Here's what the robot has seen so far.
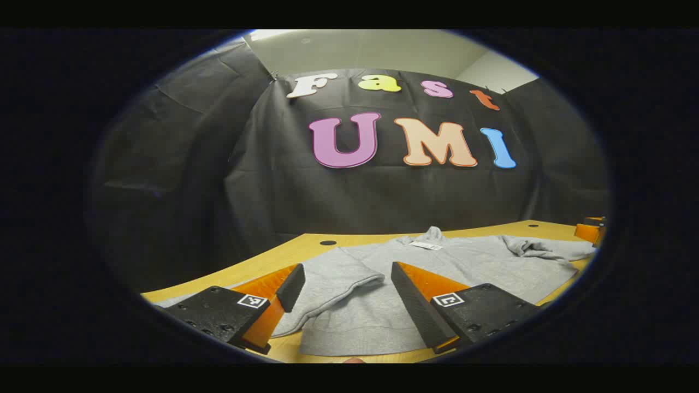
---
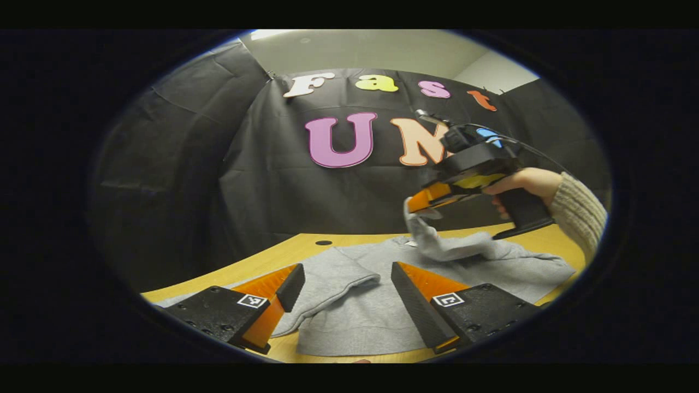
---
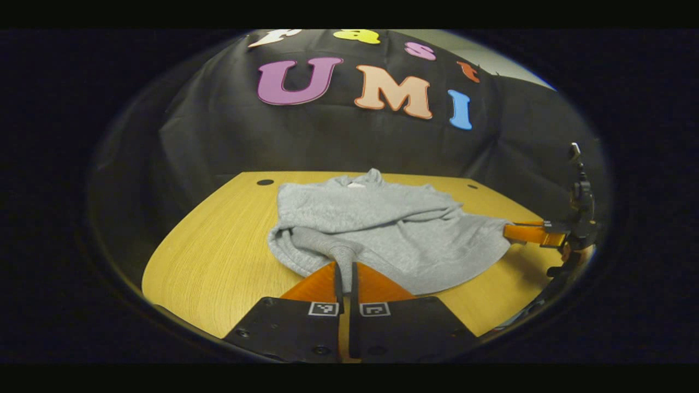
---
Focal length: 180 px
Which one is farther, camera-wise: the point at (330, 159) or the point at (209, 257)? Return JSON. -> {"value": "point at (330, 159)"}
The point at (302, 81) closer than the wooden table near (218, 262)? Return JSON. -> {"value": false}
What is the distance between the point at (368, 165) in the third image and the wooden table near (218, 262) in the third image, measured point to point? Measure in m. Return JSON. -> {"value_m": 0.624}
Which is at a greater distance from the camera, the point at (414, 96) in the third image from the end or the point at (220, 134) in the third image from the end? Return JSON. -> {"value": "point at (414, 96) in the third image from the end"}
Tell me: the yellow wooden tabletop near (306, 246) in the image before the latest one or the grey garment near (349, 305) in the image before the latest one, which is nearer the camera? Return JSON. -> {"value": "grey garment"}
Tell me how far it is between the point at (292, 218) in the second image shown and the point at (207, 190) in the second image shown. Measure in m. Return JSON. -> {"value_m": 0.410}
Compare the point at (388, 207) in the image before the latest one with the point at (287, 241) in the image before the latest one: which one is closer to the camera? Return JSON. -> {"value": "point at (287, 241) in the image before the latest one"}
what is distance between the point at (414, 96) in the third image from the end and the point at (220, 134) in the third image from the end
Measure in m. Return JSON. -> {"value_m": 0.919}
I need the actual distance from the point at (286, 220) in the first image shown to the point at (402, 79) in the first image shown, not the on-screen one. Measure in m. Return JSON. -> {"value_m": 0.950}
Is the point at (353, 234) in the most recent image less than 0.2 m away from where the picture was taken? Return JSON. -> {"value": false}
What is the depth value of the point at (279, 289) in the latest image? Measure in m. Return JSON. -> {"value_m": 0.160}
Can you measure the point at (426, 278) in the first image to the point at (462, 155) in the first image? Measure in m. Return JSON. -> {"value_m": 0.722}
